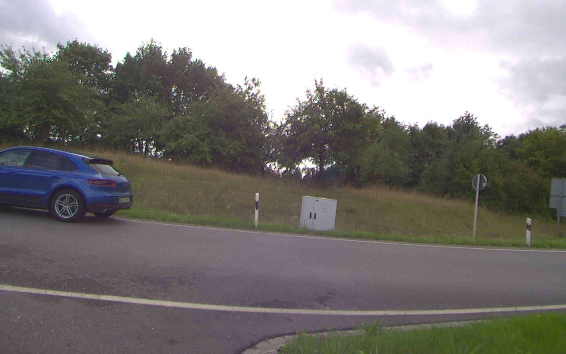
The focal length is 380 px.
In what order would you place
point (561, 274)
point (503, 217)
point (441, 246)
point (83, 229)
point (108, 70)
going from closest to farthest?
point (83, 229) < point (561, 274) < point (441, 246) < point (503, 217) < point (108, 70)

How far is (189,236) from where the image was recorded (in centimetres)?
868

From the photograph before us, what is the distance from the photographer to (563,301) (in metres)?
6.60

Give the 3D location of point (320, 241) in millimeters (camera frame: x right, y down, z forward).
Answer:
(1019, 1678, 10371)

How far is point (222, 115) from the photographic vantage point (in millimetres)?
25860

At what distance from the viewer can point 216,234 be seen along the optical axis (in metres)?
9.33

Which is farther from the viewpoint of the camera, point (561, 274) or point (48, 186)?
point (561, 274)

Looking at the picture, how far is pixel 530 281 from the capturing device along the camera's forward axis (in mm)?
8033

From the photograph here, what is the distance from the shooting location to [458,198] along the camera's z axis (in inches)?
1164

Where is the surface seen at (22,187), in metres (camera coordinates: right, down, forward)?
(-5.85, 0.23, 8.56)

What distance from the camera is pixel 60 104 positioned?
25172 mm

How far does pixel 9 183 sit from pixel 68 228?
2.06m

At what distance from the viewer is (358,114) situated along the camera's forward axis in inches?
844

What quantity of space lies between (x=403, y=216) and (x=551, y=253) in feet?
23.0

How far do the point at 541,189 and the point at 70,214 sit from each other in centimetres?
3534

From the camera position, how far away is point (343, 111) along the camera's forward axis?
22409mm

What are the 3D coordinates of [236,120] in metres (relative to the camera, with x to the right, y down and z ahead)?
(-3.20, -3.78, 26.43)

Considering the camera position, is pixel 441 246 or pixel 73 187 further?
pixel 441 246

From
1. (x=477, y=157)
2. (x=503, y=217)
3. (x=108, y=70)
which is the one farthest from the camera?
(x=108, y=70)

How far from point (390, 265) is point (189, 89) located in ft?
107

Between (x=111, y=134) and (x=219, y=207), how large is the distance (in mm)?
17750

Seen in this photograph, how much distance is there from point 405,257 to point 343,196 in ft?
40.3
